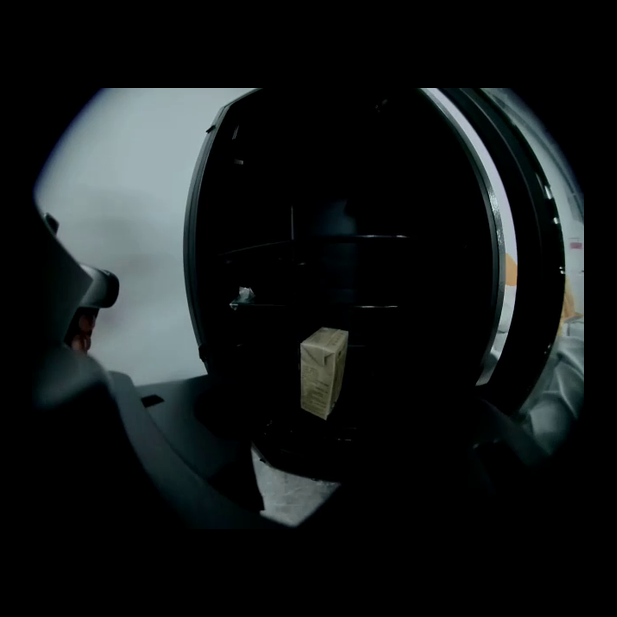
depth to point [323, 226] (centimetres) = 37
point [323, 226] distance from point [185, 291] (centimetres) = 39
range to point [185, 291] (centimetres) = 14
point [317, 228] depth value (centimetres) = 38
